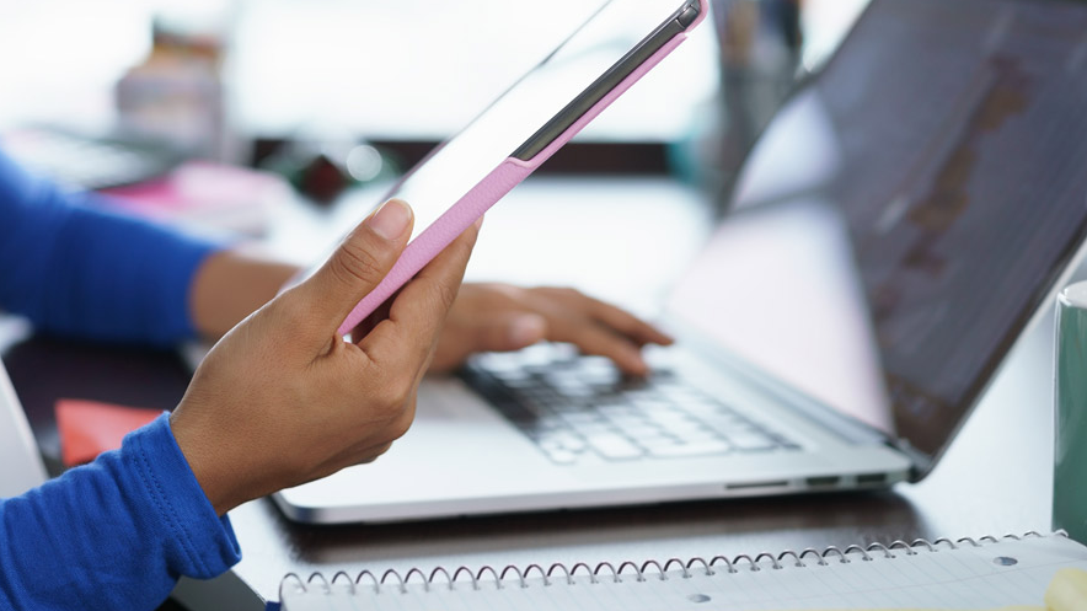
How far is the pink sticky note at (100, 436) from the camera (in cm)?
74.8
